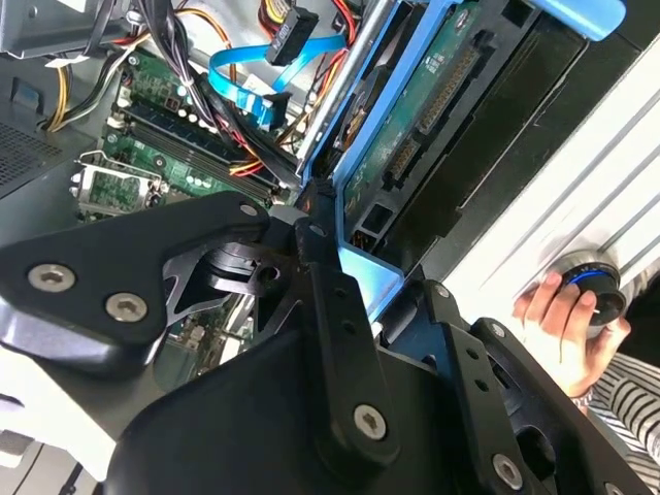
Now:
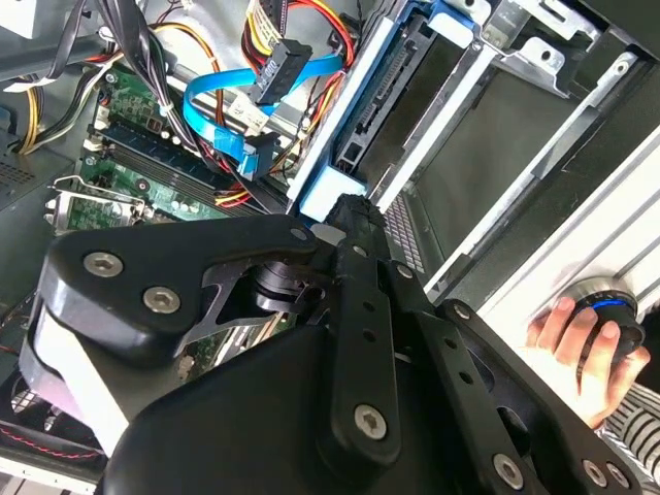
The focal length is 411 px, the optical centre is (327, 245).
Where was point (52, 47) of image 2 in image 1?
[85, 28]
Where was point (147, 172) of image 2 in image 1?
[165, 149]
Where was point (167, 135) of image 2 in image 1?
[184, 113]
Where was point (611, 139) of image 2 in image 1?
[574, 97]
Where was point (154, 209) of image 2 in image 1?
[169, 185]
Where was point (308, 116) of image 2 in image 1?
[315, 91]
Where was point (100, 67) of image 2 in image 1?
[124, 50]
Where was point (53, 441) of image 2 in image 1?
hidden
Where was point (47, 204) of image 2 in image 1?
[73, 178]
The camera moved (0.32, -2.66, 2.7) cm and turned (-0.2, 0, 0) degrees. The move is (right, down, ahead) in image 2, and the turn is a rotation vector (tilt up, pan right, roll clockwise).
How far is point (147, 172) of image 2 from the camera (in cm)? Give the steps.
Same point in image 1: (165, 149)
Lens distortion: small
With the camera's turn undone = (165, 149) rotated by (0.2, 0, 0) degrees = (165, 147)
Disparity in y = 147 − 172 = -25 px
Pixels from centre = 147 − 245 = -98 px
Depth = (focal length × move down − pixels from centre × move ahead) ÷ disparity = (411 × (-2.66) − (-98) × 2.7) ÷ (-25) = (-1093.26 − (-264.6)) ÷ (-25) = -828.66 ÷ (-25) = 33.1 cm
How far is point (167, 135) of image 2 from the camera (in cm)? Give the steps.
Same point in image 1: (184, 113)
Lens distortion: small
With the camera's turn undone = (184, 113) rotated by (0.2, 0, 0) degrees = (184, 111)
Disparity in y = 111 − 135 = -24 px
Pixels from centre = 111 − 245 = -134 px
Depth = (focal length × move down − pixels from centre × move ahead) ÷ disparity = (411 × (-2.66) − (-134) × 2.7) ÷ (-24) = (-1093.26 − (-361.8)) ÷ (-24) = -731.46 ÷ (-24) = 30.5 cm
